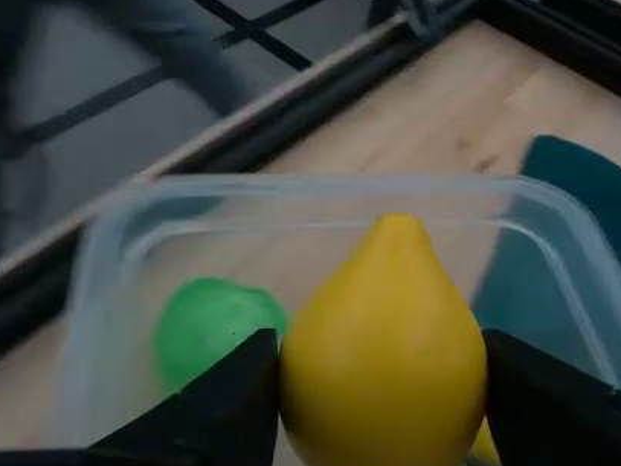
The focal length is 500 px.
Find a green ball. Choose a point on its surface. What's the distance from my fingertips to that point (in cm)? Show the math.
Where the fingertips would meet: at (381, 359), depth ≈ 11.0 cm
Green ball: at (215, 312), depth ≈ 16.4 cm
Ahead = object depth - fingertip depth = 16.4 - 11.0 = 5.4 cm
Right of the fingertips ≈ -5.0 cm
Down from the fingertips ≈ -0.6 cm
Distance = √(ahead² + right² + down²) = √(5.4² + (-5.0)² + (-0.6)²) = 7.4 cm
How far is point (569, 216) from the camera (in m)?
0.179
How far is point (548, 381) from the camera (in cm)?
7.8
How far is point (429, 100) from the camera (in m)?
0.317
